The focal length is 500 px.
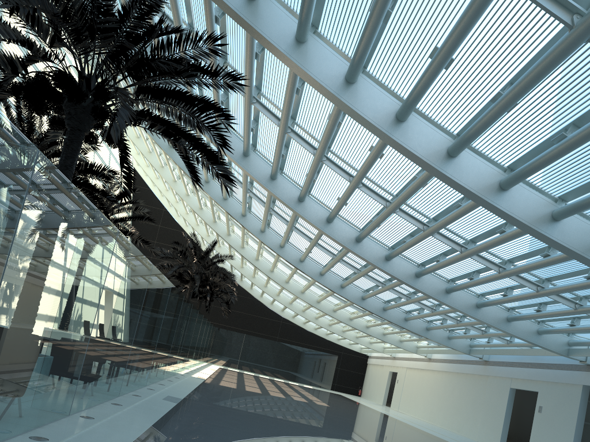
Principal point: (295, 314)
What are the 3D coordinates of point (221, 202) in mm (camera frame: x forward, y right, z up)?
(19494, -2851, 4332)

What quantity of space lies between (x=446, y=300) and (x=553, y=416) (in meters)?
5.40

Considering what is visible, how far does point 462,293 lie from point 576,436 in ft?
17.4

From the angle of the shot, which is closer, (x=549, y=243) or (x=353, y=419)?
(x=549, y=243)

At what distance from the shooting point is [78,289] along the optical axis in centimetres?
601

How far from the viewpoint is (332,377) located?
3708 centimetres

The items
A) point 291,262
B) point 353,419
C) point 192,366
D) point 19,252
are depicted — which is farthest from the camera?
point 192,366

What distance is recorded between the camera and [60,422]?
248 inches

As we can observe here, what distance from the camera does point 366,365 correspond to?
38.8 metres

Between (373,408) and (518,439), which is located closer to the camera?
(518,439)

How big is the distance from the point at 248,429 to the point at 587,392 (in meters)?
10.5

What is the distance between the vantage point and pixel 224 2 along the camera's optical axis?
7.47m

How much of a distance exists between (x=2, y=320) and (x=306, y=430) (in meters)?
8.09

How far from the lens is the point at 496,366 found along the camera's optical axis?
63.9 ft

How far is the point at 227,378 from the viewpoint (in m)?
23.7

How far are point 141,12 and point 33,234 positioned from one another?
14.6ft

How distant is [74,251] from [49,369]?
1362mm

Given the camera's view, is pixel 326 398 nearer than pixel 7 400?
No

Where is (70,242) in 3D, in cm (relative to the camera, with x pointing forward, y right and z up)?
(539, -242, 78)

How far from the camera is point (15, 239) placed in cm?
420

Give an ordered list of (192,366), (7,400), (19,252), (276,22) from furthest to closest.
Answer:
(192,366)
(276,22)
(7,400)
(19,252)

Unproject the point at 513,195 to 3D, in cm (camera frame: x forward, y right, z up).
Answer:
(774, 336, 183)

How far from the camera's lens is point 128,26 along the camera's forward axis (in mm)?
7332
